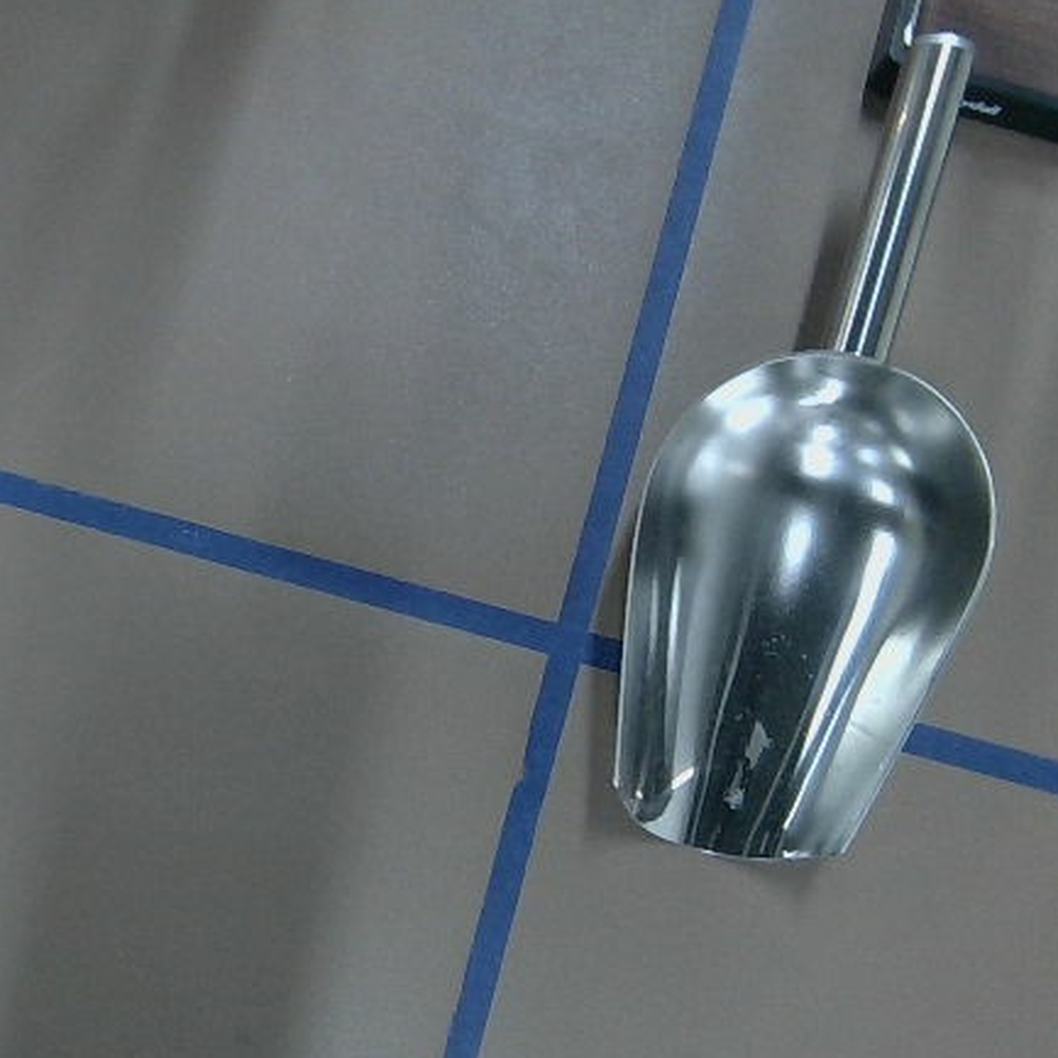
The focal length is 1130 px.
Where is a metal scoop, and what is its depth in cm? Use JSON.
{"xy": [800, 607], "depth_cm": 31.2}
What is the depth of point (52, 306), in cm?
35.6
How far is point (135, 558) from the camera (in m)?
0.35
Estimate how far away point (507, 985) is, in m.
0.33
